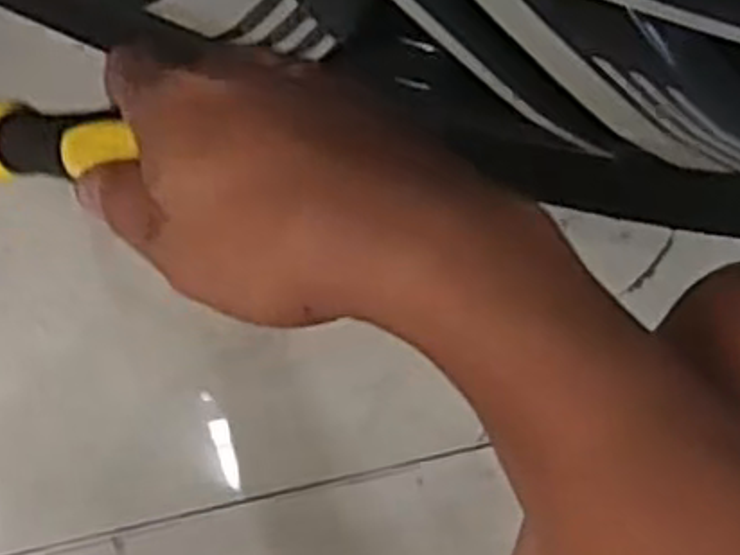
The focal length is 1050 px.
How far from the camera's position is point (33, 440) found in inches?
30.88

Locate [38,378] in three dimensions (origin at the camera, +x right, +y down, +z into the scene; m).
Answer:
(-0.209, 0.072, 0.786)

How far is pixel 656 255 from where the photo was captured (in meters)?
0.701

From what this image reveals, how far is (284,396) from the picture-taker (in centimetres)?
75.1

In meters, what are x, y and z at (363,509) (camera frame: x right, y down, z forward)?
(-0.001, 0.159, 0.730)

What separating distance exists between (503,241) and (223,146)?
0.076 metres

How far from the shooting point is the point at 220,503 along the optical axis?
0.753 m

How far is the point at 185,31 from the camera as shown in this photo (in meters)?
0.636

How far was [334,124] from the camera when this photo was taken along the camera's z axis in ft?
0.967

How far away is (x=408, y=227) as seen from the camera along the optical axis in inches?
10.93

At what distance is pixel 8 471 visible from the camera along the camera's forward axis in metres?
0.785

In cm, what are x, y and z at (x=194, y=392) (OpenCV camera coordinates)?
(-11.0, 8.1, 76.3)

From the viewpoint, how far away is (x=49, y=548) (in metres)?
0.763
